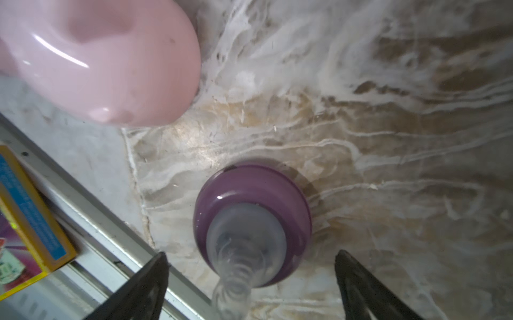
The sideways correction needed to align the end effector with the pink dome cap @ [110, 63] is 2 inches left.
In the wrist view, the vertical jog that puts the tool tip in line with the pink dome cap @ [110, 63] is 3 inches up.
